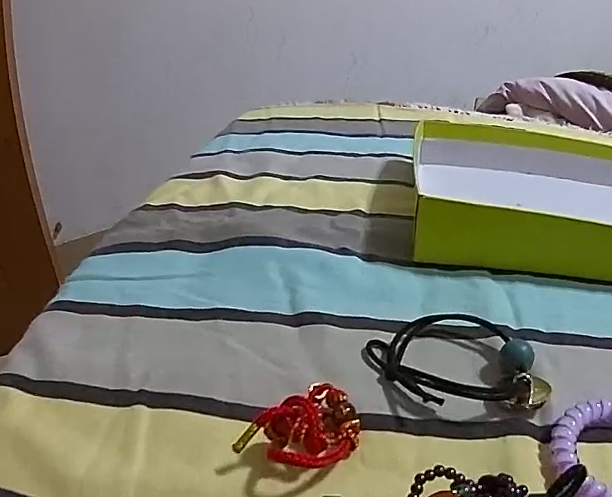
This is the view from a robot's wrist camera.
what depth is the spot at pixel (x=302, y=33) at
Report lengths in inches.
The range from the camera to the spot at pixel (x=302, y=33) is 49.3 inches.
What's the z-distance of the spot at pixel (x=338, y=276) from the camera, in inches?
The distance from the camera to the spot at pixel (x=338, y=276) is 9.2 inches.
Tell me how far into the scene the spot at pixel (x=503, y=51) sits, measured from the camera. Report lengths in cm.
The spot at pixel (x=503, y=51) sits 141.7 centimetres from the camera.
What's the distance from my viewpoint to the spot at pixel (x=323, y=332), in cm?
In this image, the depth of the spot at pixel (x=323, y=332) is roughly 20.1 centimetres.
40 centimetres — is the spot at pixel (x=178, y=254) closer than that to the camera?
yes
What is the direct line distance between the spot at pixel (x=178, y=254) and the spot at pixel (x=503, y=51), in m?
Measured point to point, the spot at pixel (x=178, y=254) and the spot at pixel (x=503, y=51) are 1.459 metres apart.
